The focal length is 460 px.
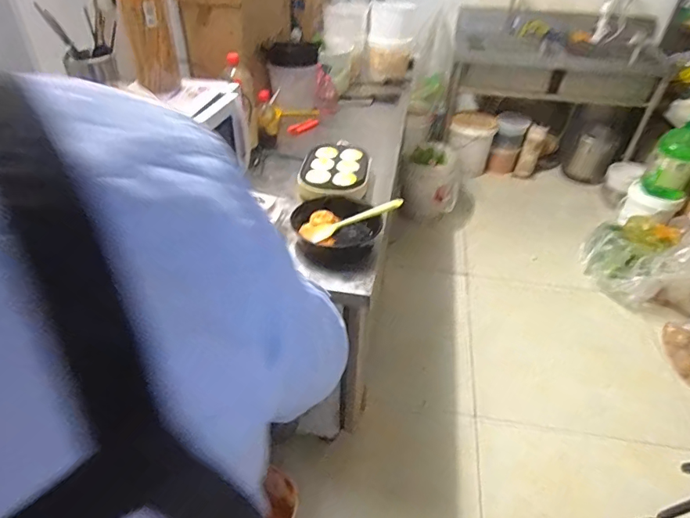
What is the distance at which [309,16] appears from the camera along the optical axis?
1.91m

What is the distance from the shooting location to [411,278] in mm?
2080

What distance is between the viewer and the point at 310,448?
1498 mm

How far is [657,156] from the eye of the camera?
2.31 metres

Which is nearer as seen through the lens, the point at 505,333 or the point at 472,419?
the point at 472,419

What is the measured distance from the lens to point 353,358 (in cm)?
117.1

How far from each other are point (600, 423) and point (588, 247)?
2.983 ft

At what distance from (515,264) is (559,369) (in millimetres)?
677

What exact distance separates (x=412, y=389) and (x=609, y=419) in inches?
28.75

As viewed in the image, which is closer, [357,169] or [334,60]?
[357,169]

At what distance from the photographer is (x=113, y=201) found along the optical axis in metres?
0.17

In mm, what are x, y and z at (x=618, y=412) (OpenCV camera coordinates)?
(1025, 576, 1717)

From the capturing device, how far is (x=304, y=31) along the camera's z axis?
1.92 metres

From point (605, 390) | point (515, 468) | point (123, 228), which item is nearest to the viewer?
point (123, 228)

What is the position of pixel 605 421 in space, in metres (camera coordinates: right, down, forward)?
(0.955, 0.596, 1.681)

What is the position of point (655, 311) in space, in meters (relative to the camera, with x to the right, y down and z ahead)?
(1.431, 0.244, 2.112)

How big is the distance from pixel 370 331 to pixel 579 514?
3.002 ft

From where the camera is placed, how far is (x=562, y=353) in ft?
6.36

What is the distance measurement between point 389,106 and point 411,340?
0.97 metres

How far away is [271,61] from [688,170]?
205.8 centimetres

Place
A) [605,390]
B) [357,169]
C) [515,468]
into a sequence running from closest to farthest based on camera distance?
[357,169], [515,468], [605,390]

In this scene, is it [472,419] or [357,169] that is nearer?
[357,169]

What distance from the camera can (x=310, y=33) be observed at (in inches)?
75.87
